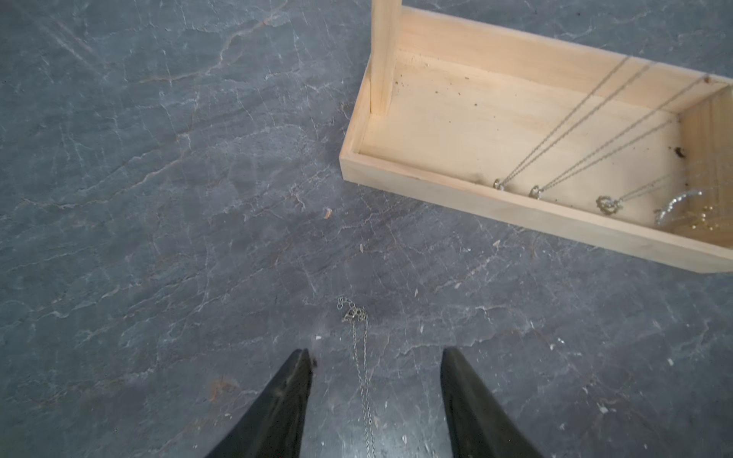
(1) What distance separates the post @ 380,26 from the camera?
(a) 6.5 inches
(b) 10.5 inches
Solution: a
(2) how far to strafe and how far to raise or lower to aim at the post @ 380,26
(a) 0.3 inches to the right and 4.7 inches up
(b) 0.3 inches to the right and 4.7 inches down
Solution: a
